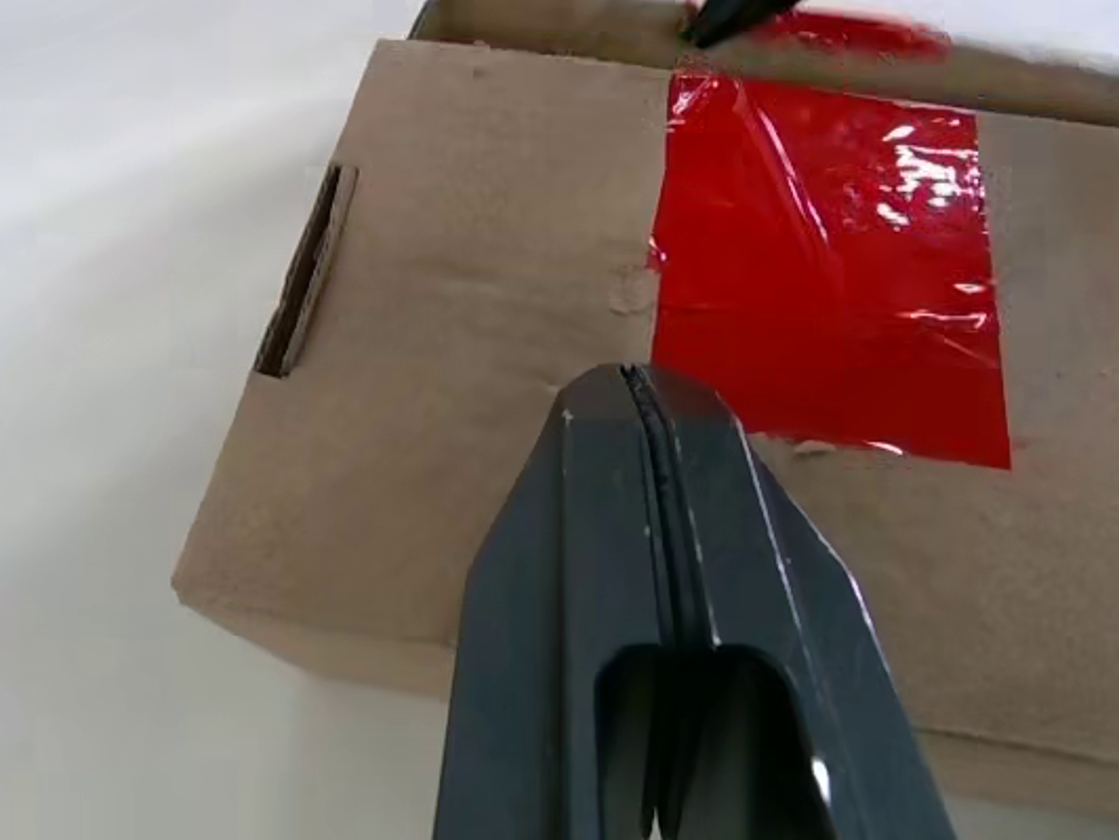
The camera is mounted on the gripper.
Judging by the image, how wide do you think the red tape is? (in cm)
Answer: 4.7 centimeters
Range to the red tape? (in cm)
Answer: 11.0 centimeters
